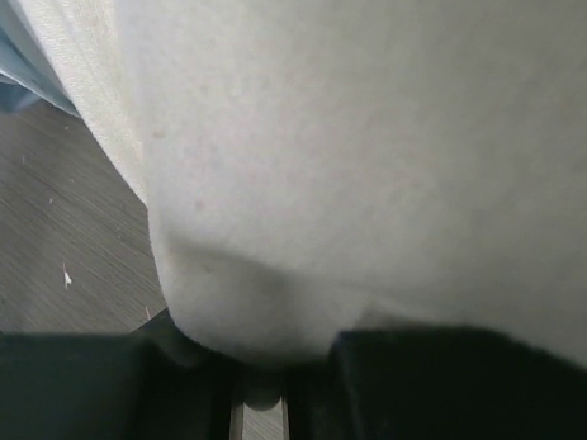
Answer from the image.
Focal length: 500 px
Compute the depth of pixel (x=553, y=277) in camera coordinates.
About 64 mm.
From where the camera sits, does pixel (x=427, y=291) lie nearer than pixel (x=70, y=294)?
Yep.
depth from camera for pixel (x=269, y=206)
About 68 mm.
